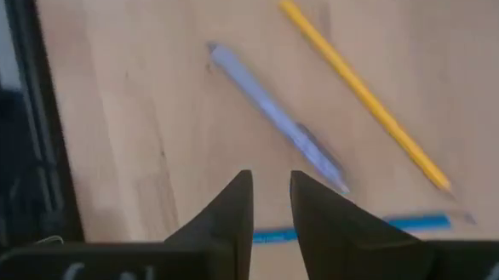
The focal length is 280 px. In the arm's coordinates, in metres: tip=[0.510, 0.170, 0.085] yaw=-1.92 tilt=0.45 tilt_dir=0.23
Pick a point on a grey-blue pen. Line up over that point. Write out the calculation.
Grey-blue pen: pixel (295, 132)
Spot straight below the gripper: (293, 170)
Error right in the picture ≈ 0.002 m
Error up in the picture ≈ 0.027 m
Picture right, in the arm's axes = (cos(yaw), sin(yaw)) = (cos(-1.92), sin(-1.92)) = (-0.342, -0.940)
Picture up, in the arm's axes = (-sin(yaw), cos(yaw)) = (0.940, -0.342)
Move = error right * picture right + error up * picture up = 0.002 * (-0.342, -0.940) + 0.027 * (0.940, -0.342) = (0.025, -0.011) m
Target = tip + move = (0.510, 0.170) + (0.025, -0.011) = (0.535, 0.159) m
Length of the move = sqrt(0.025^2 + (-0.011)^2) = 0.027 m
Lined up to begin with (within 0.02 m)? 0.027 >= 0.02, so no
